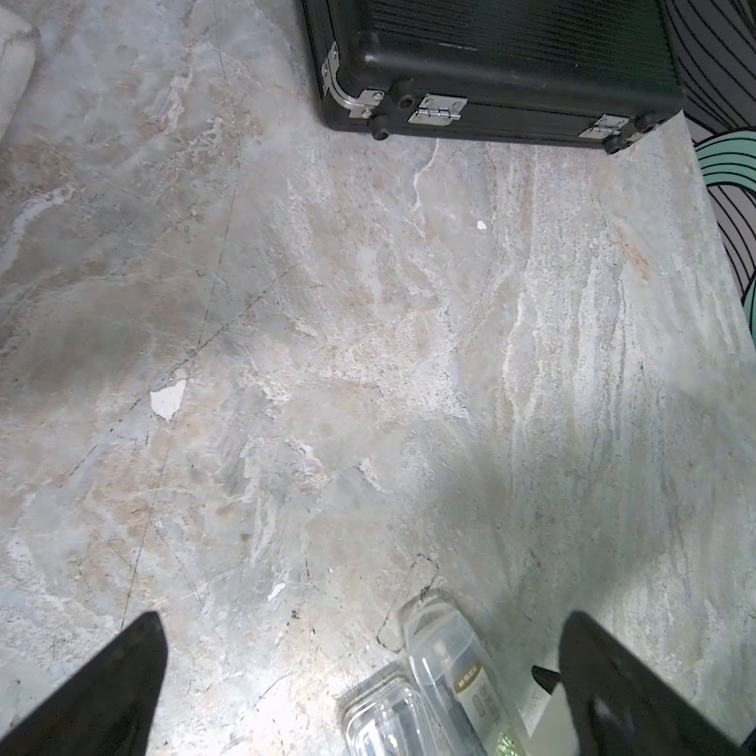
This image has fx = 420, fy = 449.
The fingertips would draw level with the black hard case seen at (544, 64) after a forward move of 27.5 cm.
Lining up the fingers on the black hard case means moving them 12.0 cm to the right and 13.9 cm up.
